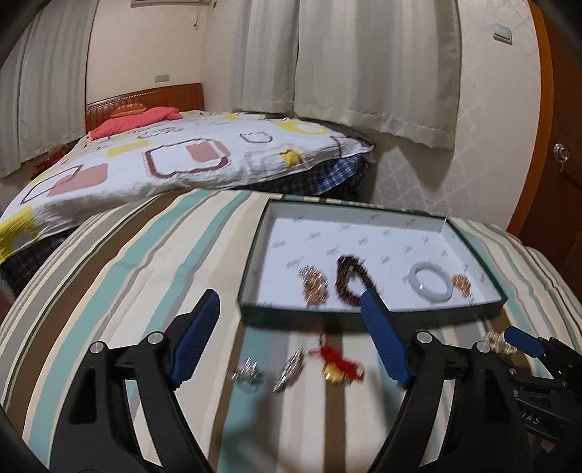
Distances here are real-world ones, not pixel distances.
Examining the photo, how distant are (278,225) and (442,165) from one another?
0.801 metres

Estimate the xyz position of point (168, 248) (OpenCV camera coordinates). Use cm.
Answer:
(-17.3, 1.9, 28.3)

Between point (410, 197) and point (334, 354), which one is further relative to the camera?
point (410, 197)

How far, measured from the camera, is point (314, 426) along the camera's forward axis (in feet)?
0.401

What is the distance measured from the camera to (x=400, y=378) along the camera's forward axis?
6.1 centimetres

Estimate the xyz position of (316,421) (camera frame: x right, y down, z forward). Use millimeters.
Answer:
(19, 142, 126)

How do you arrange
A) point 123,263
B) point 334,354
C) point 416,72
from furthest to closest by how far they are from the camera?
point 416,72, point 123,263, point 334,354

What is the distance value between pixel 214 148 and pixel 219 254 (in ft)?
1.657

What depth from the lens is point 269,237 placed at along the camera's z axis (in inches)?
12.70

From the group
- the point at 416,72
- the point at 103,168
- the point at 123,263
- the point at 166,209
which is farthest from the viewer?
the point at 416,72

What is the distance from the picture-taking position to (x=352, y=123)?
34.03 inches

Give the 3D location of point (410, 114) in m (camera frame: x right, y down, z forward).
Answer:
(0.471, -0.478, 0.701)

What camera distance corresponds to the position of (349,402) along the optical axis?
0.139m

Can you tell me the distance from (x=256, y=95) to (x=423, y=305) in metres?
1.457

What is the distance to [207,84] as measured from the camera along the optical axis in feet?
6.636

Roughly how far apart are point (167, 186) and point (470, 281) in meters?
0.647

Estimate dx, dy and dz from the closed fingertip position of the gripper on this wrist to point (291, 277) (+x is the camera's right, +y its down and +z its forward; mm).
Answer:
(1, 14, 129)

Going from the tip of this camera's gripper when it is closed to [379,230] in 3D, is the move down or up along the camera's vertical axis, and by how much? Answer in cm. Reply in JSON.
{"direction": "up", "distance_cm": 4.3}

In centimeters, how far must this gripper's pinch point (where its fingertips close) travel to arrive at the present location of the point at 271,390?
9.3

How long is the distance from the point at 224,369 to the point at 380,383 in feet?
0.441

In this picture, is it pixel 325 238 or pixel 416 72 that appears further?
pixel 416 72

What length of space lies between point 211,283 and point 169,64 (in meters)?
2.773

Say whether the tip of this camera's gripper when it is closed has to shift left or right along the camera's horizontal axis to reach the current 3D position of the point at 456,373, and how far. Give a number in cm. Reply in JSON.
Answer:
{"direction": "right", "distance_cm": 6.2}

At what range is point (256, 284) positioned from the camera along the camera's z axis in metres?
0.243

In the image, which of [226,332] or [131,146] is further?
[131,146]

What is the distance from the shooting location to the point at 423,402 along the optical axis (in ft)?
0.135

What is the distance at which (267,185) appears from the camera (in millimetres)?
709
